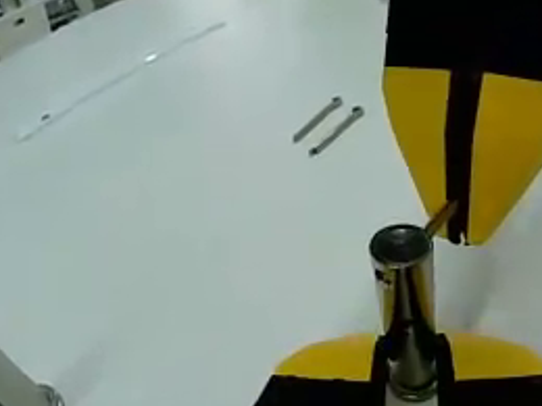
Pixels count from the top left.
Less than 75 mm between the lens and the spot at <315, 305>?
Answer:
no
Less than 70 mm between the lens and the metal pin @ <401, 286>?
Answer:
no
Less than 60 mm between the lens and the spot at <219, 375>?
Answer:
no
